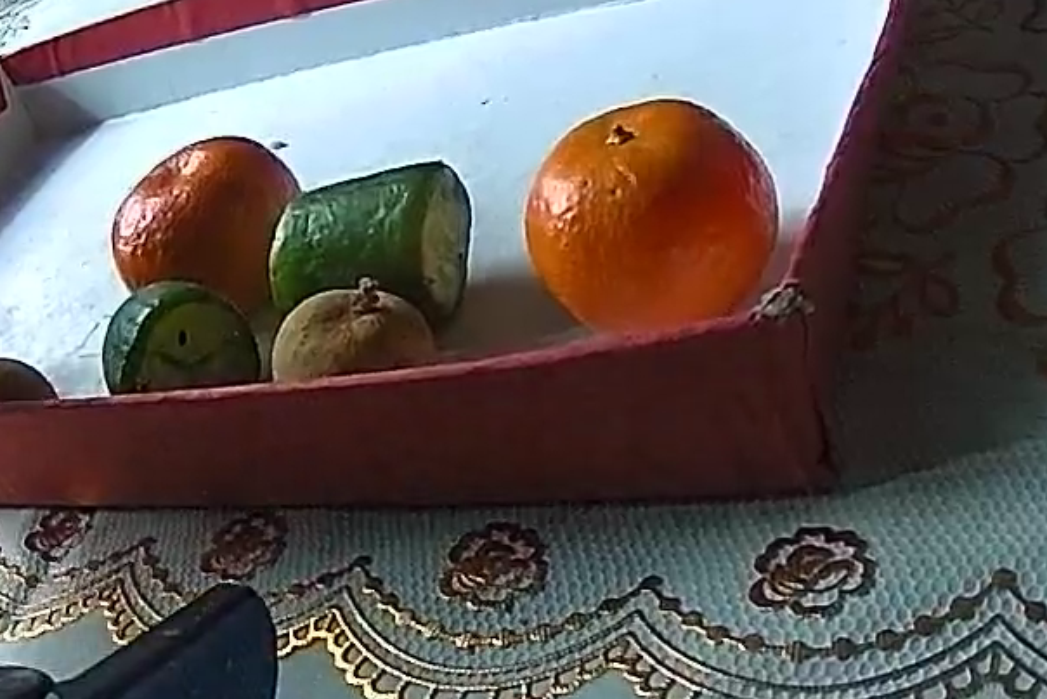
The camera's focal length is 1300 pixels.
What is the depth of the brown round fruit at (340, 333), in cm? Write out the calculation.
Physical span: about 2.9 cm
Opposite edges: (271, 345), (425, 320)
Span in the image = sqrt((425 - 271)^2 + (345 - 320)^2) = 156 px
Depth = focal length * physical span / span in the image = 1300 * 2.9 / 156 = 24.2 cm
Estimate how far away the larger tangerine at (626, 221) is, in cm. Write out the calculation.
Physical span: about 4.5 cm
Opposite edges: (523, 240), (776, 194)
Span in the image = sqrt((776 - 523)^2 + (240 - 194)^2) = 257 px
Depth = focal length * physical span / span in the image = 1300 * 4.5 / 257 = 22.8 cm
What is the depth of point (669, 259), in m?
0.215
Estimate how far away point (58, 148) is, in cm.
40.9
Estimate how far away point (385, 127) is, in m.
0.339
